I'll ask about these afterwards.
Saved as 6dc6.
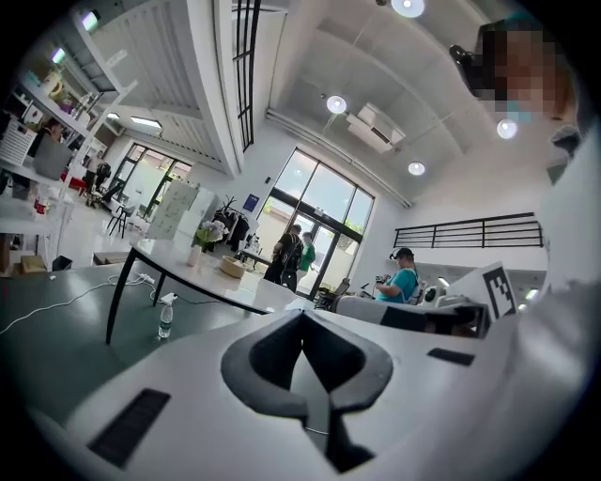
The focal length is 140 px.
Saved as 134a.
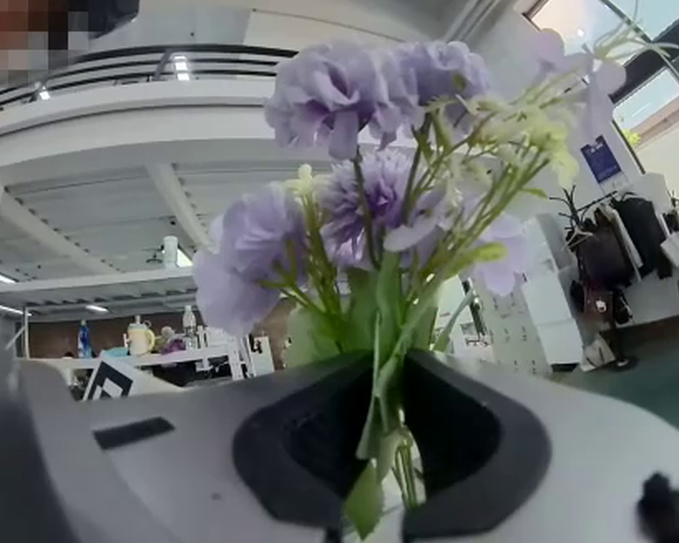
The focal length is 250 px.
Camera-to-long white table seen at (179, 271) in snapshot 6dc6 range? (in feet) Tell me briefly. Approximately 1.8 ft.
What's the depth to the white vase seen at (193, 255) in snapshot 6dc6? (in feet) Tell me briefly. About 2.3 ft.
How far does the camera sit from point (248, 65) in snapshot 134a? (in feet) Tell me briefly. It's roughly 6.4 ft from the lens.
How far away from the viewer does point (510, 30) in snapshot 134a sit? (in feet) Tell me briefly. Looks like 6.6 ft.
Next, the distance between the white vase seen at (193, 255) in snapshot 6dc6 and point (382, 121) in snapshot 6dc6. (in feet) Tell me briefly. They're about 16.1 ft apart.
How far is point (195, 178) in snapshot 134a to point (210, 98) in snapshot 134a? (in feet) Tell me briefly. approx 3.1 ft
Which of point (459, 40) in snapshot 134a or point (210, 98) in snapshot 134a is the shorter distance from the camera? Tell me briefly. That would be point (210, 98) in snapshot 134a.
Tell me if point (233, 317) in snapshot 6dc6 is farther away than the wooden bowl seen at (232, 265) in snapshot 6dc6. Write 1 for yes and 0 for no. 1
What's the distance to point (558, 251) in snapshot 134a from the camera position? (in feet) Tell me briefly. Close to 7.0 ft.
